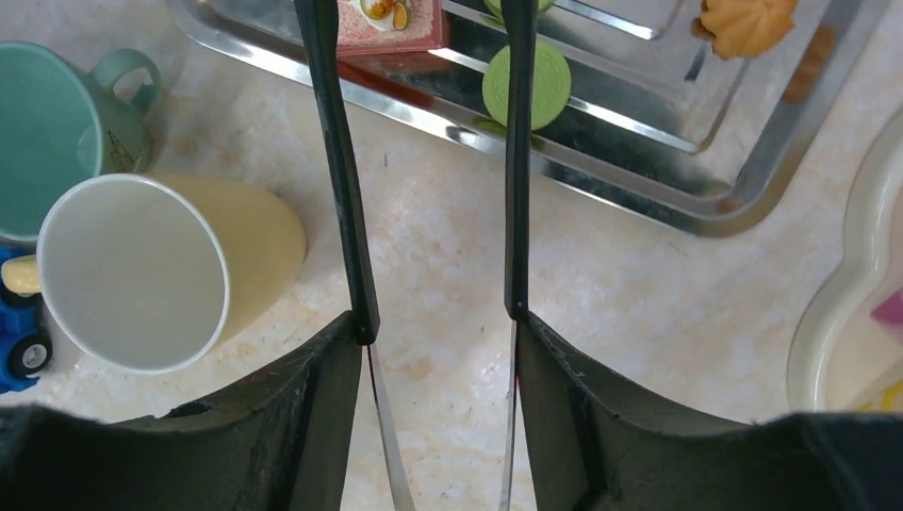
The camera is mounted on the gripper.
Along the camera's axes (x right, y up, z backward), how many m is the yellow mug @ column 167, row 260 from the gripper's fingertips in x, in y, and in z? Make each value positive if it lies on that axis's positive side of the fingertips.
[-0.138, 0.020, -0.079]

